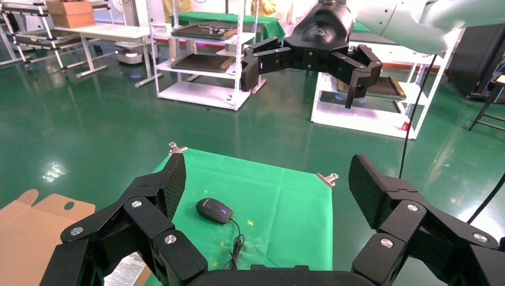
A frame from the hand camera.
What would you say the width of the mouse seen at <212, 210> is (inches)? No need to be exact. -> I'd estimate 2 inches.
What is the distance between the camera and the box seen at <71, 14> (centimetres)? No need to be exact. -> The depth is 271 centimetres.
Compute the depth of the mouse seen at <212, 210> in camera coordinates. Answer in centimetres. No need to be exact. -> Close to 68 centimetres.
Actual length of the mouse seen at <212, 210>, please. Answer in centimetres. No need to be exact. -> It measures roughly 10 centimetres.
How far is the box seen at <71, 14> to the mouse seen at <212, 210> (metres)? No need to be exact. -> Just about 3.13 metres.
